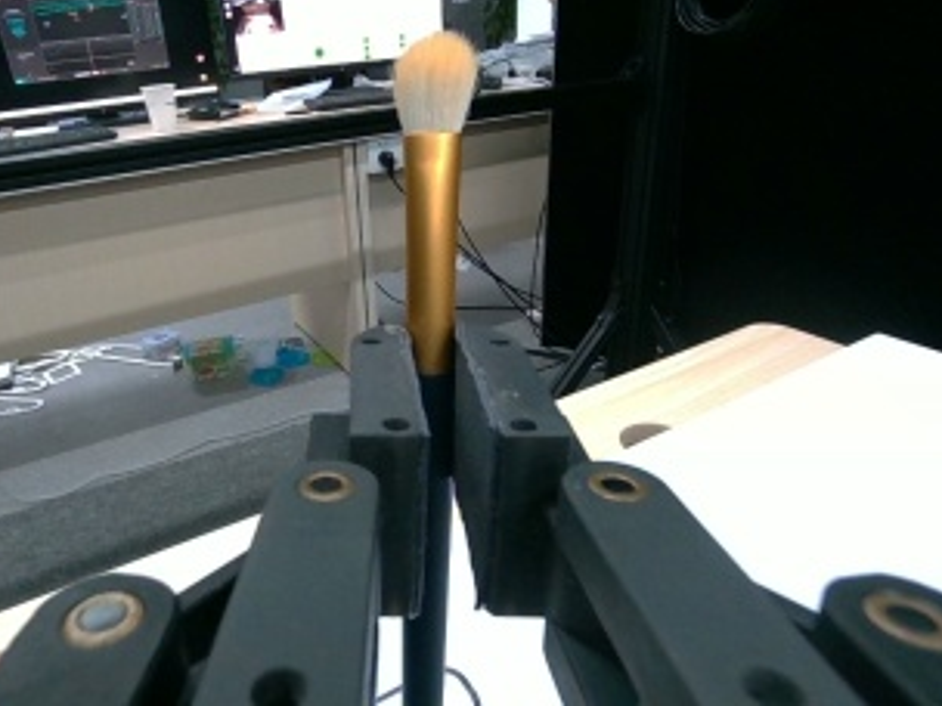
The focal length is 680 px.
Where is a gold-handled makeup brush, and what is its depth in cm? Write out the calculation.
Location: (435, 69)
Edges: (435, 35), (435, 373)
Size in the image = 373 - 35 = 338 px
Physical size ≈ 5.1 cm
Depth = focal length · physical size / size in the image = 680 · 5.1 / 338 = 10.3 cm
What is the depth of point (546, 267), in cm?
155.8
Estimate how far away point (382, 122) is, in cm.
116.7
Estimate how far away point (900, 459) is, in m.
0.428
